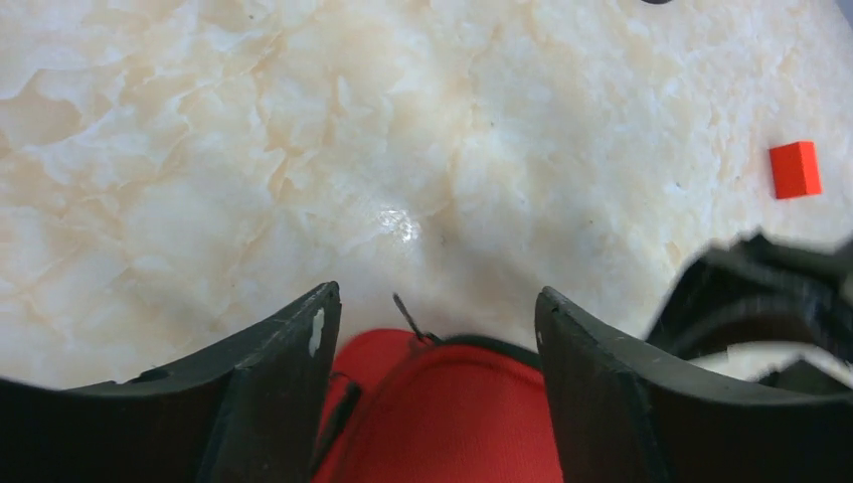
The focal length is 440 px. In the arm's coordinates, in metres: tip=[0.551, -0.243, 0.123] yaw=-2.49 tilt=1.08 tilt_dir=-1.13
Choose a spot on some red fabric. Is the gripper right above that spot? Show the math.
Red fabric: at (449, 425)
Going straight down, the gripper lands at: (367, 305)
Gap right in the image ≈ 0.051 m
Gap up in the image ≈ -0.068 m
Image right, in the arm's axes = (cos(yaw), sin(yaw)) = (cos(-2.49), sin(-2.49)) = (-0.795, -0.606)
Image up, in the arm's axes = (-sin(yaw), cos(yaw)) = (0.606, -0.795)
Move = gap right × image right + gap up × image up = 0.051 × (-0.795, -0.606) + (-0.068) × (0.606, -0.795) = (-0.082, 0.023) m
Goal = tip + move = (0.551, -0.243) + (-0.082, 0.023) = (0.469, -0.220) m
Distance to move = √((-0.082)² + 0.023²) = 0.085 m
Lined up (within 0.02 m)? 0.085 ≥ 0.02, so no
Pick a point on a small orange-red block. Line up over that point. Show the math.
Small orange-red block: at (792, 156)
Going straight down, the gripper lands at: (367, 305)
Gap right in the image ≈ 0.397 m
Gap up in the image ≈ 0.141 m
Image right, in the arm's axes = (cos(yaw), sin(yaw)) = (cos(-2.49), sin(-2.49)) = (-0.795, -0.606)
Image up, in the arm's axes = (-sin(yaw), cos(yaw)) = (0.606, -0.795)
Move = gap right × image right + gap up × image up = 0.397 × (-0.795, -0.606) + 0.141 × (0.606, -0.795) = (-0.230, -0.353) m
Goal = tip + move = (0.551, -0.243) + (-0.230, -0.353) = (0.321, -0.596) m
Distance to move = √((-0.230)² + (-0.353)²) = 0.421 m
Lined up before the move (within 0.02 m)? 0.421 ≥ 0.02, so no
